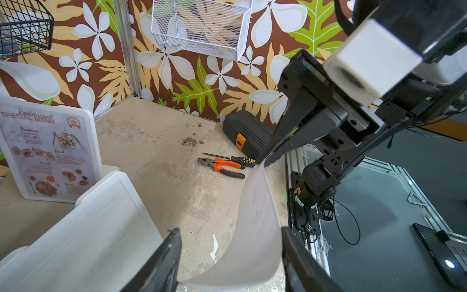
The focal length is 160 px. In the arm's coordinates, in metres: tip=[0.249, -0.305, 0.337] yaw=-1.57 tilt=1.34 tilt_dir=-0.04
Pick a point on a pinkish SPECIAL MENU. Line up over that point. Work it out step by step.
Pinkish SPECIAL MENU: pixel (46, 139)
Where the gripper would land: (220, 264)
Offset right in the picture ≈ -0.334 m
Offset up in the picture ≈ 0.204 m
Picture right, in the arm's axes = (cos(yaw), sin(yaw)) = (cos(-1.57), sin(-1.57)) = (0.001, -1.000)
Picture up, in the arm's axes = (-sin(yaw), cos(yaw)) = (1.000, 0.001)
Move = offset right · picture right + offset up · picture up = -0.334 · (0.001, -1.000) + 0.204 · (1.000, 0.001) = (0.204, 0.334) m
Target = tip + move = (0.249, -0.305) + (0.204, 0.334) = (0.453, 0.029) m
Length of the move = √(0.204² + 0.334²) = 0.391 m
Lined up before the move (within 0.02 m)? 0.391 ≥ 0.02, so no
